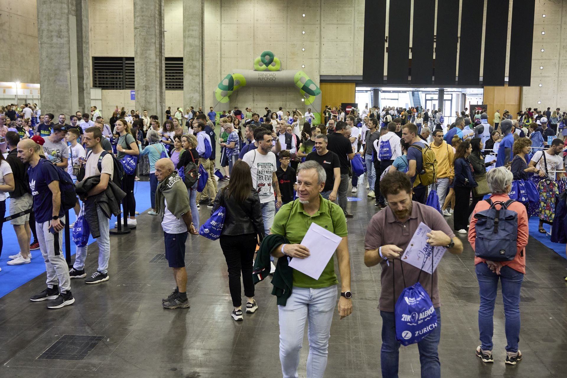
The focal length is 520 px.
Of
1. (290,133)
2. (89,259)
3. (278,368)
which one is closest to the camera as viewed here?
(278,368)

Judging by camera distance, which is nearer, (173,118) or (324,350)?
(324,350)

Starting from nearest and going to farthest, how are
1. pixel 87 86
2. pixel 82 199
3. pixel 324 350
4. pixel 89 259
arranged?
pixel 324 350 → pixel 82 199 → pixel 89 259 → pixel 87 86

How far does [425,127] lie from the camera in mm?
10672

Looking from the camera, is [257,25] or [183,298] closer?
[183,298]

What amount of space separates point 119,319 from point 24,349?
0.93 metres

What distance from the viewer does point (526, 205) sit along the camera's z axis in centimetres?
832

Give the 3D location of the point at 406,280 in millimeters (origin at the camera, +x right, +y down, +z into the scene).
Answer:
(774, 578, 3277)

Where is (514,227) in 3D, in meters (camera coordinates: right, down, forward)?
(1.79, 0.30, 4.04)

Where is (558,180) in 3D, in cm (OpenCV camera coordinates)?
(463, -14, 874)

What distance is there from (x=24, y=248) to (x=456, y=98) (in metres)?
35.3

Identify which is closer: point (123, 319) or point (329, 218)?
point (329, 218)

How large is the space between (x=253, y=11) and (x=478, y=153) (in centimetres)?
2689

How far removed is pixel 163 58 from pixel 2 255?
17.1 metres

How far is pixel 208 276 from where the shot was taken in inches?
264

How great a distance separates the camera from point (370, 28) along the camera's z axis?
29.3 meters

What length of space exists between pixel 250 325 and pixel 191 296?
1119 millimetres

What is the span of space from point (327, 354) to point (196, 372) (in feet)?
4.39

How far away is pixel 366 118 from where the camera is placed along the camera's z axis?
47.7 ft

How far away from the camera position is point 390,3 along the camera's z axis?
28938 mm

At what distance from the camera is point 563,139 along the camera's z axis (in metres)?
14.0

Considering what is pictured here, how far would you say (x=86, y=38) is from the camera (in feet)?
63.6

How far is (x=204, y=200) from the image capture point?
1180 centimetres
